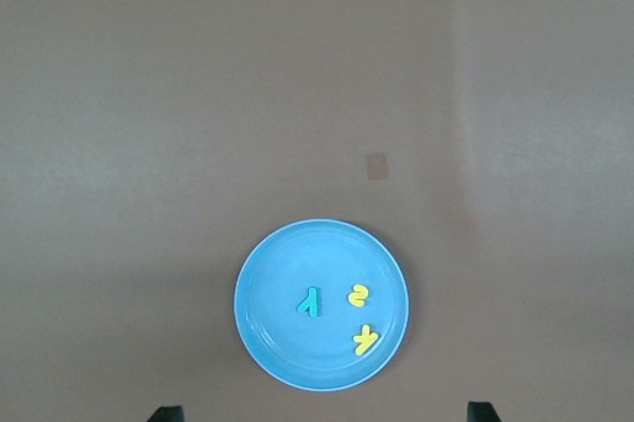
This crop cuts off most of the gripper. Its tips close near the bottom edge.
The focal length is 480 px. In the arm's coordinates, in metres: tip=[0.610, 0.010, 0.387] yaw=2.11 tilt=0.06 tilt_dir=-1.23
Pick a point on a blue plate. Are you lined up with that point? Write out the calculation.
Blue plate: pixel (298, 313)
Where the gripper would land: (369, 261)
Gap right in the image: about -0.084 m
Gap up in the image: about -0.060 m
Image right, in the arm's axes = (cos(yaw), sin(yaw)) = (cos(2.11), sin(2.11)) = (-0.513, 0.858)
Image up, in the arm's axes = (-sin(yaw), cos(yaw)) = (-0.858, -0.513)
Move = gap right * image right + gap up * image up = -0.084 * (-0.513, 0.858) + (-0.060) * (-0.858, -0.513) = (0.095, -0.041) m
New position = tip + move = (0.610, 0.010) + (0.095, -0.041) = (0.705, -0.031) m
Length of the move = sqrt(0.095^2 + (-0.041)^2) = 0.103 m
Lined up (within 0.02 m)? 0.103 >= 0.02, so no
